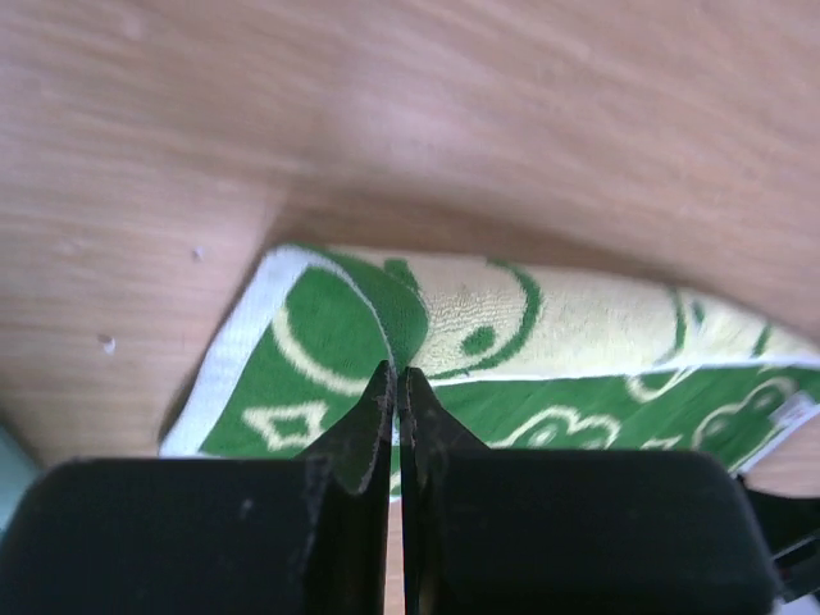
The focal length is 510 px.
How far is the green-and-cream towel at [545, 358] from the end of the gripper fingers in cm? Answer in JSON. Answer: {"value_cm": 10.6}
